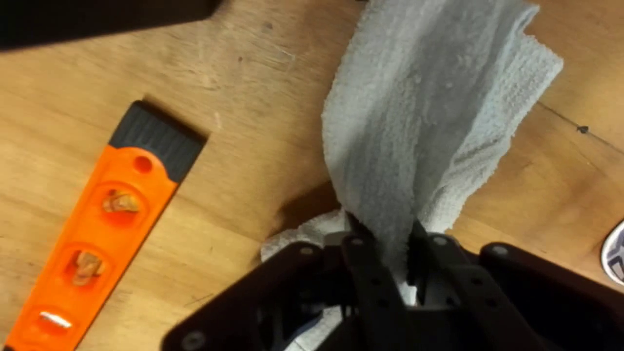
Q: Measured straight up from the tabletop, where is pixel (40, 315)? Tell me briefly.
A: Pixel (40, 315) is 16 millimeters above the tabletop.
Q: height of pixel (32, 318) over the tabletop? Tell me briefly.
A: Relative to the tabletop, the height of pixel (32, 318) is 16 millimeters.
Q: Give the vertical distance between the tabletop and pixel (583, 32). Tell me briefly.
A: Measured up from the tabletop, pixel (583, 32) is at 0 millimeters.
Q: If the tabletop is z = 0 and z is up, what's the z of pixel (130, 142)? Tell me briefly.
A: Pixel (130, 142) is 17 millimeters above the tabletop.
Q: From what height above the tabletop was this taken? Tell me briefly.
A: The lens's height over the tabletop is 191 millimeters.
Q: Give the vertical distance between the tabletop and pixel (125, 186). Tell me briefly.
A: Relative to the tabletop, the height of pixel (125, 186) is 16 millimeters.
